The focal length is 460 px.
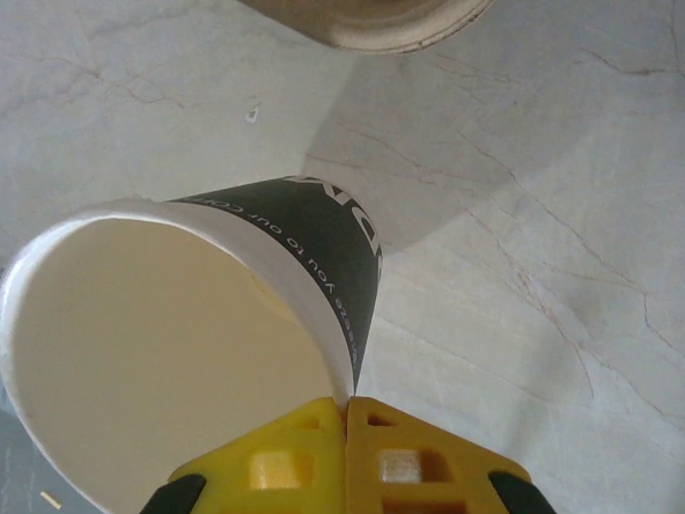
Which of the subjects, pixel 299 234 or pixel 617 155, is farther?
pixel 617 155

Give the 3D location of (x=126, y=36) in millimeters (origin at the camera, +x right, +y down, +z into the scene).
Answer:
(-105, -107, 217)

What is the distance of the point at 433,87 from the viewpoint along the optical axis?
187 millimetres

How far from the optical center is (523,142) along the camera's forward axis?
0.608 feet

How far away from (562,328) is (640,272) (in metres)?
0.04

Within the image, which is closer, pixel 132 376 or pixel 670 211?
pixel 132 376

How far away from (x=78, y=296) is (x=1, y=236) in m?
0.23

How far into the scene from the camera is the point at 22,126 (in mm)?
255

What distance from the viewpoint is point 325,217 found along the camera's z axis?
0.14 meters

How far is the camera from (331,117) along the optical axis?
0.669ft

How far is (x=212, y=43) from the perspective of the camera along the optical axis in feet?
0.68

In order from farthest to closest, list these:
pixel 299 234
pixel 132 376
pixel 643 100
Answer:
pixel 643 100, pixel 132 376, pixel 299 234

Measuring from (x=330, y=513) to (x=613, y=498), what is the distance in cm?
24.5

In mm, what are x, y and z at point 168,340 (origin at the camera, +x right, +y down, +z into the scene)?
(-56, 27, 146)

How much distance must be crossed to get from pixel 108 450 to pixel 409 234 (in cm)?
14.6

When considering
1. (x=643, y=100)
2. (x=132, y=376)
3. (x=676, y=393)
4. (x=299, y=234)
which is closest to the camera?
(x=299, y=234)

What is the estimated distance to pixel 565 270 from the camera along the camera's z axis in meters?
0.20

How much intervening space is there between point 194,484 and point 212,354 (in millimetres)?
97

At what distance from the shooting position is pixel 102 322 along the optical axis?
127 millimetres

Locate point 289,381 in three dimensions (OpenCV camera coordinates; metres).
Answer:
(-0.018, 0.042, 0.154)

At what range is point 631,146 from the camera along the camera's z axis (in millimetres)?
175

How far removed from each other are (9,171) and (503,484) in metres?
0.32

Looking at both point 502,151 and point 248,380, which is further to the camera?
point 502,151
